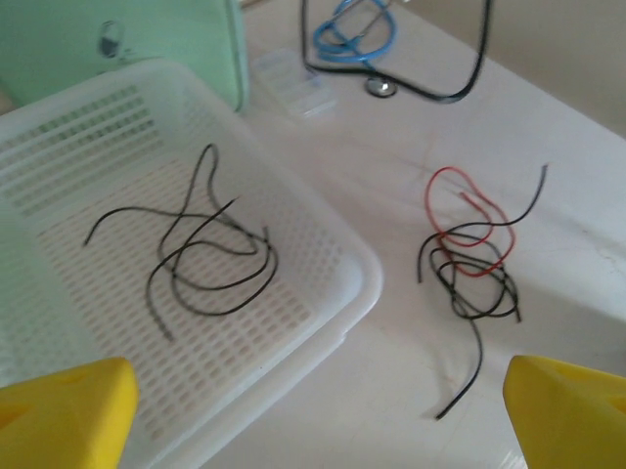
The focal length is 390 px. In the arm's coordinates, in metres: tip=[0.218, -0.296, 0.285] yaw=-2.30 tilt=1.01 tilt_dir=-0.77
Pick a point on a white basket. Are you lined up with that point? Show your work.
White basket: pixel (113, 142)
Spot straight below the gripper: (301, 446)
Offset right in the image ≈ -0.208 m
Offset up in the image ≈ 0.290 m
Image right, in the arm's axes = (cos(yaw), sin(yaw)) = (cos(-2.30), sin(-2.30)) = (-0.666, -0.746)
Image up, in the arm's axes = (-sin(yaw), cos(yaw)) = (0.746, -0.666)
Move = offset right × image right + offset up × image up = -0.208 × (-0.666, -0.746) + 0.290 × (0.746, -0.666) = (0.355, -0.038) m
Target = tip + move = (0.218, -0.296) + (0.355, -0.038) = (0.573, -0.334) m
Distance to move = √(0.355² + (-0.038)²) = 0.357 m
Lined up (within 0.02 m)? 0.357 ≥ 0.02, so no
